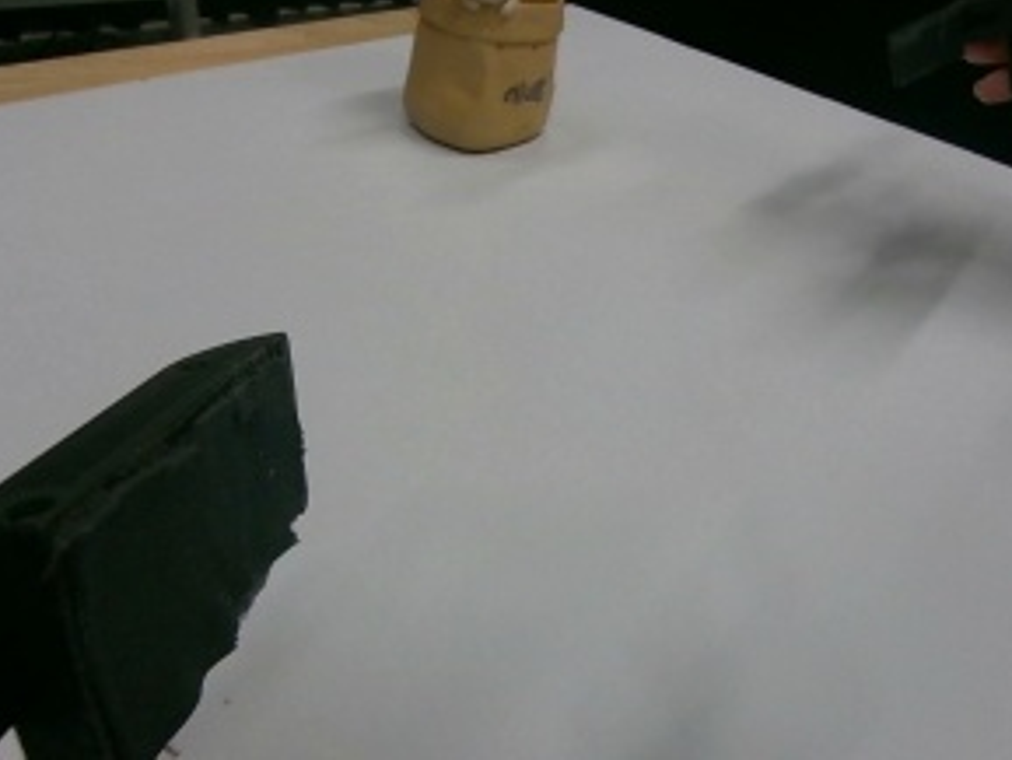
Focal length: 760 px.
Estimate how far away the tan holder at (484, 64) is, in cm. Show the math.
Physical span ~ 7.1 cm
Edge pixels: (471, 147), (489, 4)
Span in pixels = sqrt((489 - 471)**2 + (147 - 4)**2) = 144 px
Depth = focal length * physical span / span in pixels = 760 * 7.1 / 144 = 37.5 cm
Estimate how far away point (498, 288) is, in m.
0.316
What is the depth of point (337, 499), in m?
0.217
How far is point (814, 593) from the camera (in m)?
0.222
